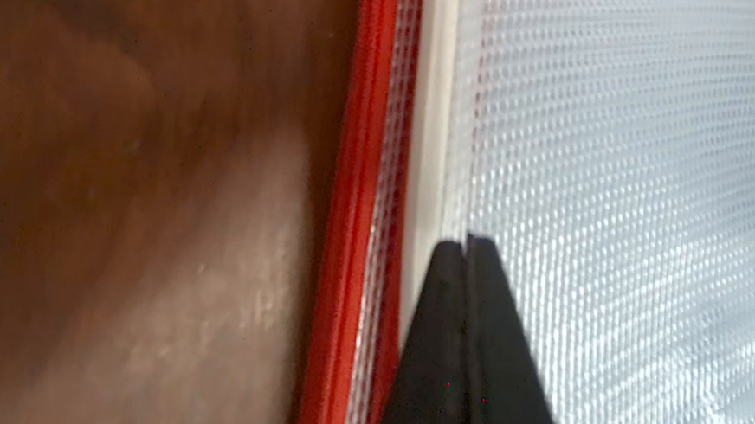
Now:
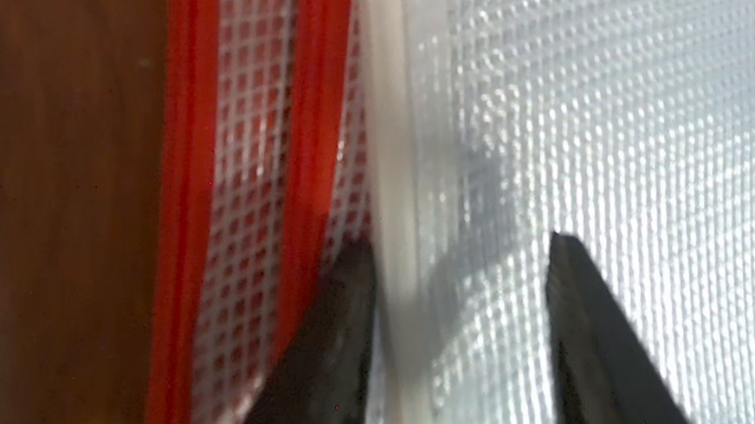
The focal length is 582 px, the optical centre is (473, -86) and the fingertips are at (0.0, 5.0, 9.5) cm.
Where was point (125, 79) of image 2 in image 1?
[318, 42]
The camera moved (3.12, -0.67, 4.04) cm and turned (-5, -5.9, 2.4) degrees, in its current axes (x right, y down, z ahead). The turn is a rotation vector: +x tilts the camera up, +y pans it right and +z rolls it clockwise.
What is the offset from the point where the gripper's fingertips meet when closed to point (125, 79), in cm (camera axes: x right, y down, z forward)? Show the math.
In image 1: (318, 42)
Lens distortion: small
With the camera's turn undone = (318, 42) rotated by (5, 5.9, -2.4) degrees = (387, -8)
Parallax in x = 387 − 125 = 262 px
Pixels from centre = 387 − 473 = -86 px
Depth = (focal length × move right − pixels from centre × move ahead) ÷ parallax = (582 × 3.12 − (-86) × 4.04) ÷ 262 = (1815.84 − (-347.44)) ÷ 262 = 2163.28 ÷ 262 = 8.3 cm
Right of the camera ≈ -4.9 cm
Down from the camera ≈ 2.2 cm
Offset = (right, down, depth) − fingertips = (-4.9, 2.2, 8.3) − (0.0, 5.0, 9.5) = (-4.9, -2.8, -1.2) cm
Would closing now pinch that exact spot? no
